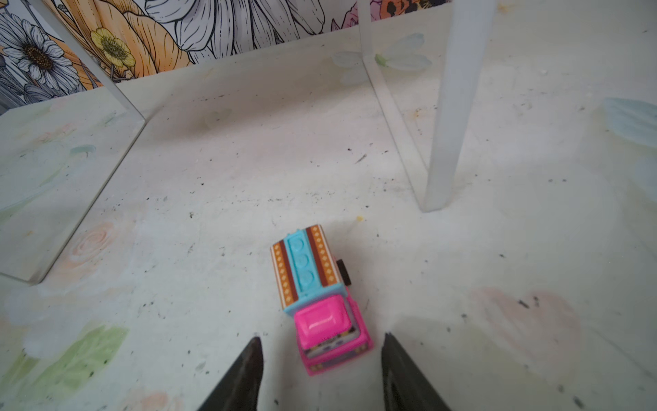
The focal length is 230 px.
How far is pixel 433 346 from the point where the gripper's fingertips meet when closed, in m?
0.048

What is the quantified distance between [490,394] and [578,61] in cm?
23.5

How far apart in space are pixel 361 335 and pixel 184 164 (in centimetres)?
21.4

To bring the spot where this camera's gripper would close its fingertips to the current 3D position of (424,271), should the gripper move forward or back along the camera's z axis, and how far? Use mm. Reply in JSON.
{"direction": "forward", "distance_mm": 20}

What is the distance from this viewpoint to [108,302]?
0.147 meters

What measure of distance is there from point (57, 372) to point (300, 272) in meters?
0.156

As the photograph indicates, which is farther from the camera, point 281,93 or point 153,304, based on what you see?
point 281,93

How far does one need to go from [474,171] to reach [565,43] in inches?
6.41

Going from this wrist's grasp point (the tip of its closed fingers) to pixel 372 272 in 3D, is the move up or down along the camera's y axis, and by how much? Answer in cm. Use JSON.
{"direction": "up", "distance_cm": 2.4}

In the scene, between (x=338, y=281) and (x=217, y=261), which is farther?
(x=217, y=261)

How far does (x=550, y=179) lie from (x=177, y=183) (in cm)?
26.4

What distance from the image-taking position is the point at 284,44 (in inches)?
13.37

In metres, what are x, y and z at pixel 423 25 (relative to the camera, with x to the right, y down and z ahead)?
(0.118, -0.209, 0.268)

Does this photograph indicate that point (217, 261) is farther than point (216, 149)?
No

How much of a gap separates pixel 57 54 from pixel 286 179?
0.580 m

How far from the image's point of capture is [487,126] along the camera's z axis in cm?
15.9

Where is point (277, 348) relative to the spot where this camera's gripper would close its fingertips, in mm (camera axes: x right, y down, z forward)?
(-20, 8, 15)

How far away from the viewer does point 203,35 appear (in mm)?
372

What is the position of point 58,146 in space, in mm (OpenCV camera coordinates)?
(-359, -92, 313)

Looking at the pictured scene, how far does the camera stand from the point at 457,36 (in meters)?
0.066

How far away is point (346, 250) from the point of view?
130 millimetres

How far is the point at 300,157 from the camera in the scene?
0.185 meters

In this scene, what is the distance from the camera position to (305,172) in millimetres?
173

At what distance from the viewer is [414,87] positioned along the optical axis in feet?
0.670

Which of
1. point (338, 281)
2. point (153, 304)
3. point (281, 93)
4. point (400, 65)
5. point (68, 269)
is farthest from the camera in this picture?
point (281, 93)

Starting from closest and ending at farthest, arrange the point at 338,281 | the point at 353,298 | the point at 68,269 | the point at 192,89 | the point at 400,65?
the point at 338,281, the point at 353,298, the point at 68,269, the point at 400,65, the point at 192,89

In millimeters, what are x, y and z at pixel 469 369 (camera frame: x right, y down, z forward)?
(58, 56, 90)
